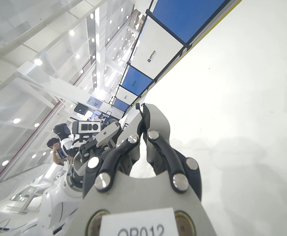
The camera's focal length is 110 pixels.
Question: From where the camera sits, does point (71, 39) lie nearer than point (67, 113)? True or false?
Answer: True.

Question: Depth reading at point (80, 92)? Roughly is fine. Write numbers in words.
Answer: Five hundred thirty-one centimetres.

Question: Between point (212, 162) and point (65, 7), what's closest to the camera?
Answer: Point (212, 162).

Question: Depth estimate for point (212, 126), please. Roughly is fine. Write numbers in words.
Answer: Nineteen centimetres.

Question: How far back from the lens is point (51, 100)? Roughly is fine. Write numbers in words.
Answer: Five hundred forty centimetres.

